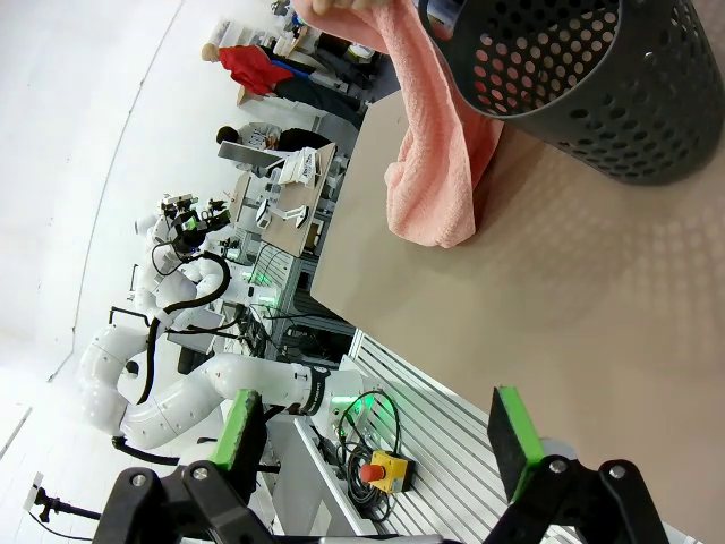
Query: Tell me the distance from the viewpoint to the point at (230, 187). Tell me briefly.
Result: 358 centimetres or so.
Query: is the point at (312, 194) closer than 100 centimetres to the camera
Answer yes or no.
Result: no
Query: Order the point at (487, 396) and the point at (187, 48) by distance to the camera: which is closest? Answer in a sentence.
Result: The point at (487, 396) is closer.
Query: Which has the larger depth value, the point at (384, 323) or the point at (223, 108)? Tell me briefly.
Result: The point at (223, 108), by depth.
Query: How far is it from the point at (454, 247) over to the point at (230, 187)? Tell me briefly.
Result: 335 centimetres or so.
